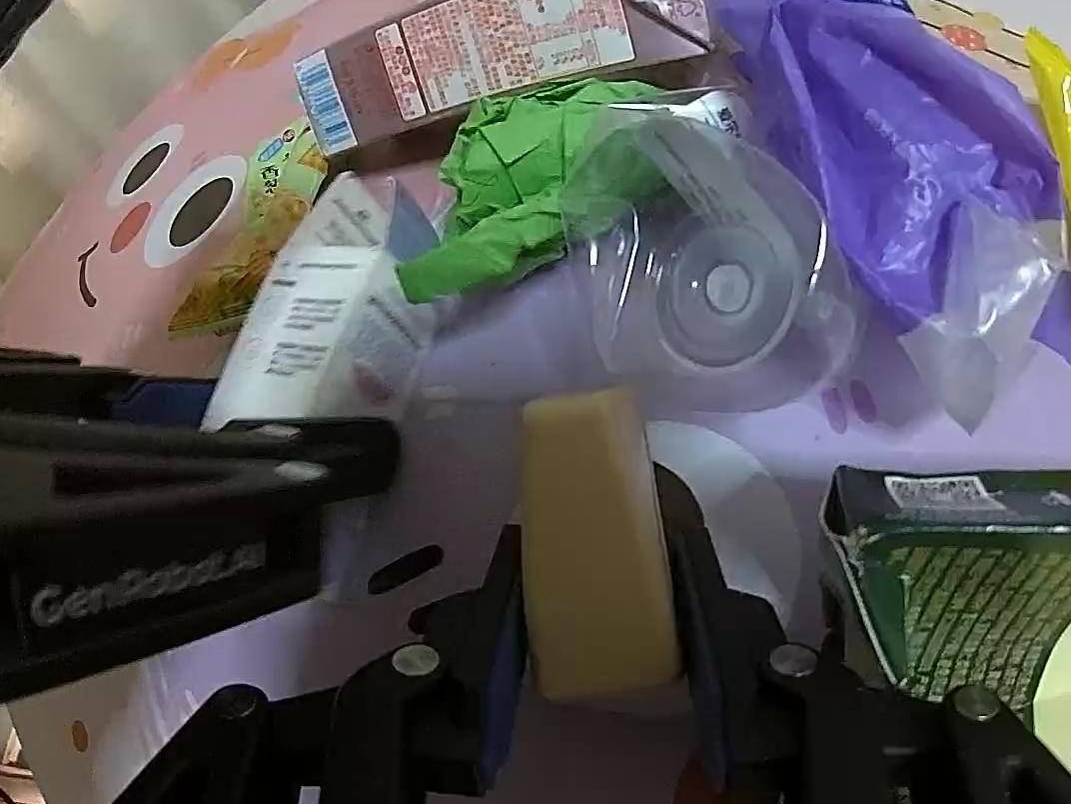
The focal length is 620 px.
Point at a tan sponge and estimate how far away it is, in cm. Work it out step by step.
Position in the image: (594, 541)
Endpoints: (522, 563), (666, 546)
Size in the image = √((666 - 522)² + (563 - 546)²) = 145 px
Actual size ≈ 2.5 cm
Distance from the camera = focal length × actual size / size in the image = 620 × 2.5 / 145 = 10.7 cm
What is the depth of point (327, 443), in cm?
12.5
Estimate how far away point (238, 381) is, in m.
0.129
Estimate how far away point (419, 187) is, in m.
0.201
